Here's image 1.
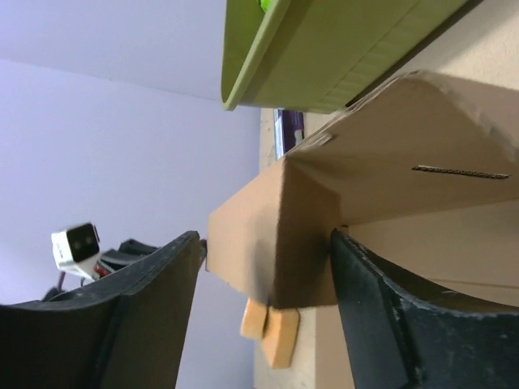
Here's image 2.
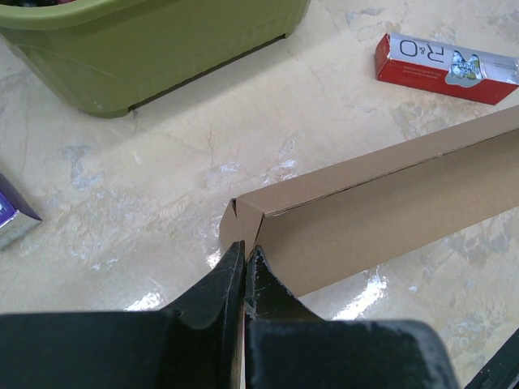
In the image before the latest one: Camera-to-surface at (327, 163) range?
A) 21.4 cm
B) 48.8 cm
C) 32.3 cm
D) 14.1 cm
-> D
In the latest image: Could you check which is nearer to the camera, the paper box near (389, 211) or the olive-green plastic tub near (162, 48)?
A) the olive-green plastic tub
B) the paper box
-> B
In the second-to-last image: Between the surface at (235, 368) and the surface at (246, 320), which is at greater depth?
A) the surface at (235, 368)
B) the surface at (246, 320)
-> A
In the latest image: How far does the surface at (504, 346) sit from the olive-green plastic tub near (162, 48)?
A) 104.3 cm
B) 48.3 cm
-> B
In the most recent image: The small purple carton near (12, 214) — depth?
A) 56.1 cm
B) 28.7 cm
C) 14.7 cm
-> B
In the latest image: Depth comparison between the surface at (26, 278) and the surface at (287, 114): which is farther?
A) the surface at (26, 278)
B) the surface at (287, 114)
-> B
